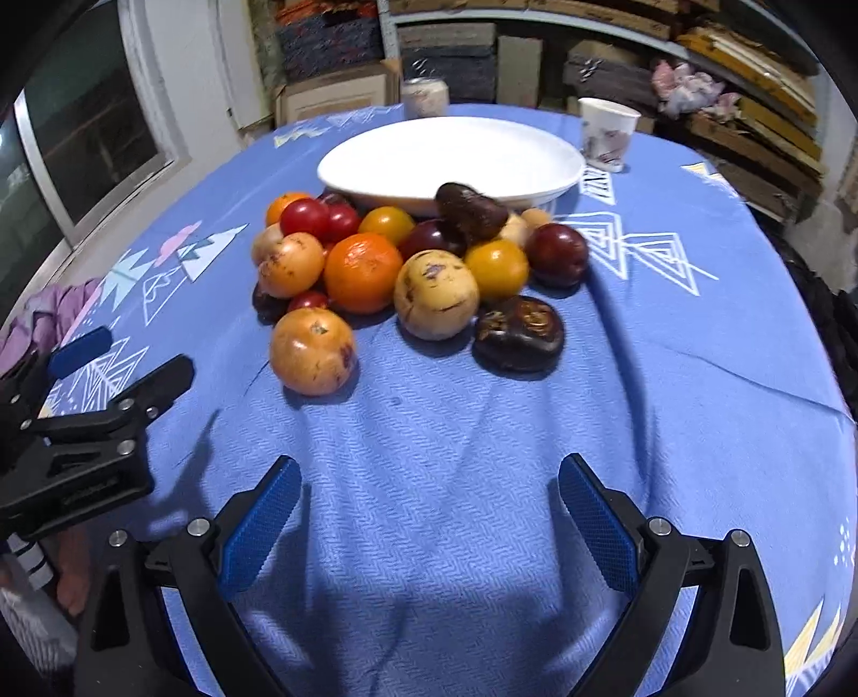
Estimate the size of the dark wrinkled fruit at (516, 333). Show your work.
Physical size: about 4.4 cm
Endpoints: (475, 330), (564, 337)
Apparent size = sqrt((564 - 475)^2 + (337 - 330)^2) = 89 px
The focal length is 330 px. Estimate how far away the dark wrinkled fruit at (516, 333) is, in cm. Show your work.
Distance from the camera = focal length * physical size / apparent size = 330 * 4.4 / 89 = 16.3 cm
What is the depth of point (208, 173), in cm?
101.8
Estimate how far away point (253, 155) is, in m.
0.455
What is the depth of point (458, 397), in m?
0.157
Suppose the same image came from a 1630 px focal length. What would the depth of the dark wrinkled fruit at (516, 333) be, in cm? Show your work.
Distance from the camera = focal length * physical size / apparent size = 1630 * 4.4 / 89 = 80.6 cm
